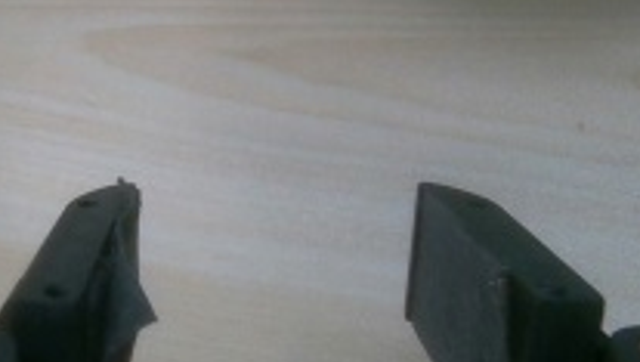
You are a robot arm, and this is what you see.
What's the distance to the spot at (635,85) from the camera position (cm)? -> The spot at (635,85) sits about 16.4 cm away.
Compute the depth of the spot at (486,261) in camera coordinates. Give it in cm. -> Around 8.4 cm.
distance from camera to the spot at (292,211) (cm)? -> The spot at (292,211) sits about 17.1 cm away.
